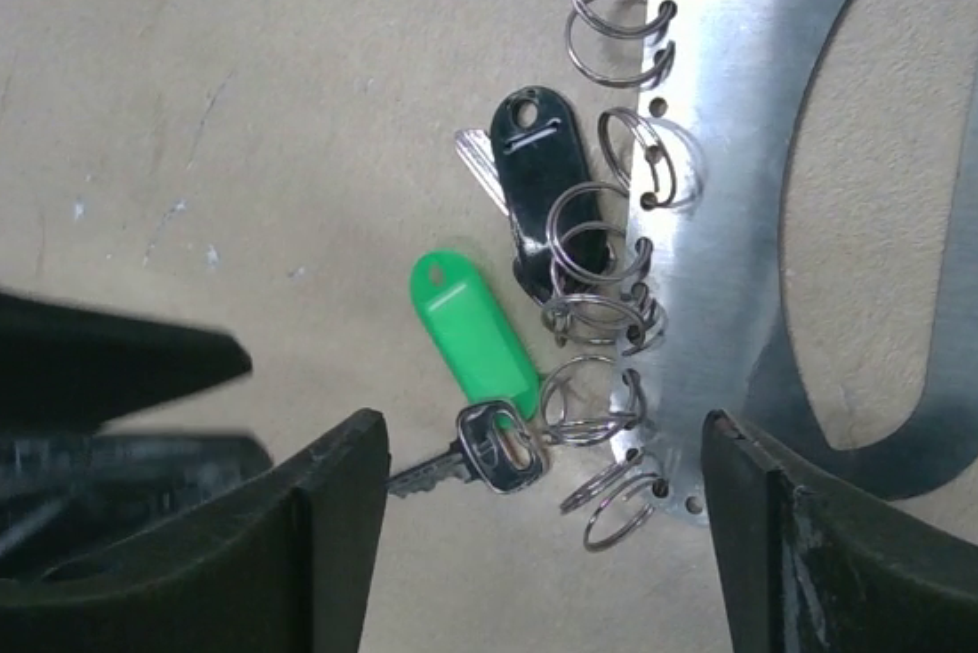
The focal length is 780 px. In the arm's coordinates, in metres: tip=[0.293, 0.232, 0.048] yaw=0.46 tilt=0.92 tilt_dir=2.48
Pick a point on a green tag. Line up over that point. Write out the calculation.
Green tag: pixel (457, 306)
Going straight down, the gripper lands at: (622, 397)
Gap right in the picture ≈ -0.040 m
Gap up in the picture ≈ 0.021 m
Picture right, in the arm's axes = (cos(yaw), sin(yaw)) = (cos(0.46), sin(0.46)) = (0.896, 0.444)
Picture up, in the arm's axes = (-sin(yaw), cos(yaw)) = (-0.444, 0.896)
Move = gap right × picture right + gap up × picture up = -0.040 × (0.896, 0.444) + 0.021 × (-0.444, 0.896) = (-0.045, 0.001) m
Target = tip + move = (0.293, 0.232) + (-0.045, 0.001) = (0.248, 0.233) m
Distance to move = √((-0.045)² + 0.001²) = 0.045 m
Lined up before the move (within 0.02 m)? 0.045 ≥ 0.02, so no
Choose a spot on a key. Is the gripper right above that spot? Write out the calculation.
Key: pixel (479, 458)
Going straight down, the gripper lands at: (622, 397)
Gap right in the picture ≈ -0.039 m
Gap up in the picture ≈ -0.018 m
Picture right, in the arm's axes = (cos(yaw), sin(yaw)) = (cos(0.46), sin(0.46)) = (0.896, 0.444)
Picture up, in the arm's axes = (-sin(yaw), cos(yaw)) = (-0.444, 0.896)
Move = gap right × picture right + gap up × picture up = -0.039 × (0.896, 0.444) + (-0.018) × (-0.444, 0.896) = (-0.027, -0.033) m
Target = tip + move = (0.293, 0.232) + (-0.027, -0.033) = (0.266, 0.199) m
Distance to move = √((-0.027)² + (-0.033)²) = 0.043 m
Lined up (within 0.02 m)? 0.043 ≥ 0.02, so no
